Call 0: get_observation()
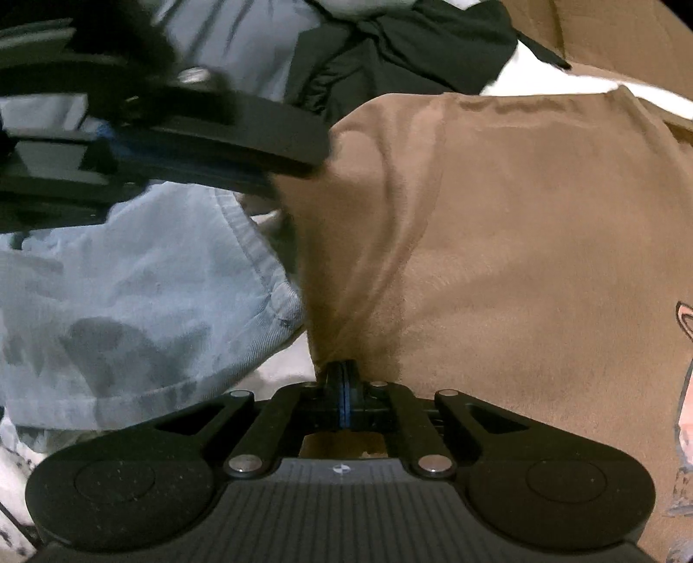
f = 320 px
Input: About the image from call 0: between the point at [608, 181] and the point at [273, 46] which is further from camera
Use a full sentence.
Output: Between the point at [608, 181] and the point at [273, 46], the one lying at greater depth is the point at [273, 46].
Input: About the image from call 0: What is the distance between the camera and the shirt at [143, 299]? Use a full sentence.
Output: From the lens, the shirt at [143, 299] is about 17.7 centimetres away.
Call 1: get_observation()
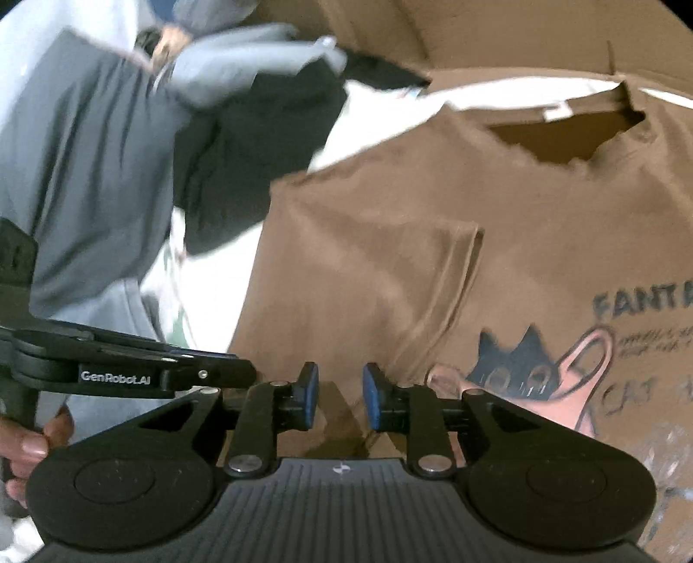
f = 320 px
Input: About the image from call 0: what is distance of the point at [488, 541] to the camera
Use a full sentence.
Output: From the lens, the point at [488, 541] is about 3.6 centimetres away.
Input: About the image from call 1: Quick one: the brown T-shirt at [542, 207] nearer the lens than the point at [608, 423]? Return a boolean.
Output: false
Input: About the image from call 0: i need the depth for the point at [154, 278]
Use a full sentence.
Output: The camera is separated from the point at [154, 278] by 18.2 centimetres.
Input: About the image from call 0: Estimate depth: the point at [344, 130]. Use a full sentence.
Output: The z-distance from the camera to the point at [344, 130] is 18.8 centimetres.
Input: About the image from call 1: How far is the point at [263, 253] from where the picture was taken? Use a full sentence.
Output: The point at [263, 253] lies at roughly 25.4 centimetres from the camera.
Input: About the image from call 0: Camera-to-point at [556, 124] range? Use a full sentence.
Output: The distance from the camera to the point at [556, 124] is 16.9 centimetres.
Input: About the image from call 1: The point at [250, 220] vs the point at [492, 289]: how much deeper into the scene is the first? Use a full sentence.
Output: Compared with the point at [492, 289], the point at [250, 220] is farther from the lens by 17.5 centimetres.
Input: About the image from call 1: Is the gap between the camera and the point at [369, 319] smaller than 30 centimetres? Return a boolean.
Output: true
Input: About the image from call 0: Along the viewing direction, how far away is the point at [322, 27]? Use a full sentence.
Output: Along the camera's viewing axis, the point at [322, 27] is 26.1 centimetres out.
